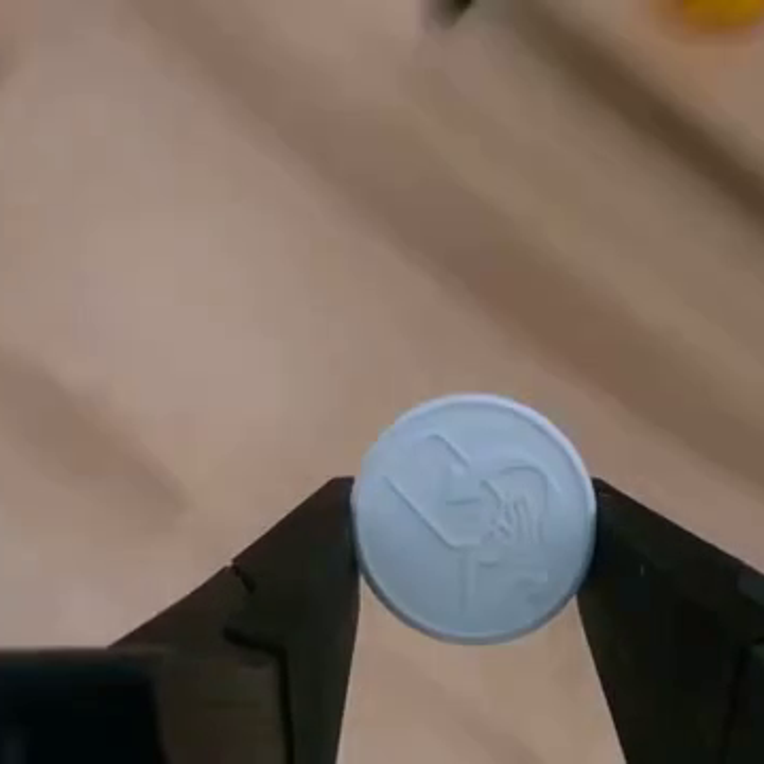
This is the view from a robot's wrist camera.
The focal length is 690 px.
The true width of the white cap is 3 cm.
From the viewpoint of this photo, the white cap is 9 cm away.
